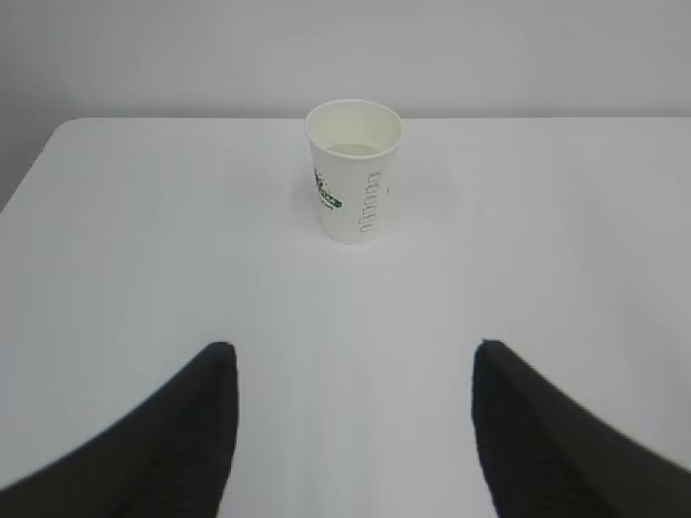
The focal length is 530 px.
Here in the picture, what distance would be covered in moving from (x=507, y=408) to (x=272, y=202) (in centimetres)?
47.5

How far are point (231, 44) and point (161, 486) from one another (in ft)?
1.998

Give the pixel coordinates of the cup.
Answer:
(354, 171)

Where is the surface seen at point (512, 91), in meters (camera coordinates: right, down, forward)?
(0.212, -0.191, 0.678)

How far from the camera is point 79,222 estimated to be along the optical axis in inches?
20.93

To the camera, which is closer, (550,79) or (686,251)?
(686,251)

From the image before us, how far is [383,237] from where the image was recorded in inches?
20.49

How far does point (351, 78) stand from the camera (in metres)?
0.657

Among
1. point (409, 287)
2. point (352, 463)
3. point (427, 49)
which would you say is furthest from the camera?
point (427, 49)

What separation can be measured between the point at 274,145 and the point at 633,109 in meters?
0.471

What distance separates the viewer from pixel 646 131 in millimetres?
651

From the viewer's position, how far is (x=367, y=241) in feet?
1.698

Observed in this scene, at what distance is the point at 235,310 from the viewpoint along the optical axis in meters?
0.455

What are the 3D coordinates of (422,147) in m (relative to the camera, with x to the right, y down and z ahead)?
(0.091, -0.111, 0.627)

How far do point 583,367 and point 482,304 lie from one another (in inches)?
3.60

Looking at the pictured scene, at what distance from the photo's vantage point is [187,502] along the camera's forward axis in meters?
0.092

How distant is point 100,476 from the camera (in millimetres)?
72
